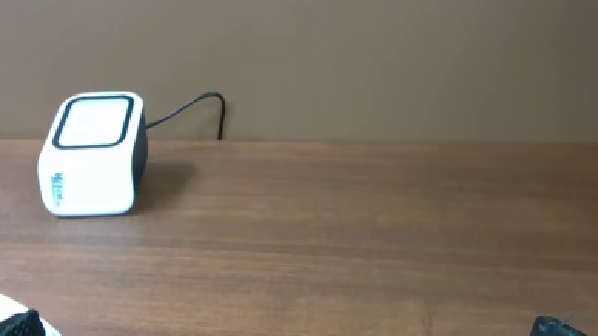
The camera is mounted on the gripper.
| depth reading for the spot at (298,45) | 22.8in |
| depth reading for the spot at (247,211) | 19.2in |
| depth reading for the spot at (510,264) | 16.3in |
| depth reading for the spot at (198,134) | 25.3in |
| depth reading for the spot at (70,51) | 23.7in |
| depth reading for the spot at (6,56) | 24.0in |
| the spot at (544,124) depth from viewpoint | 23.8in |
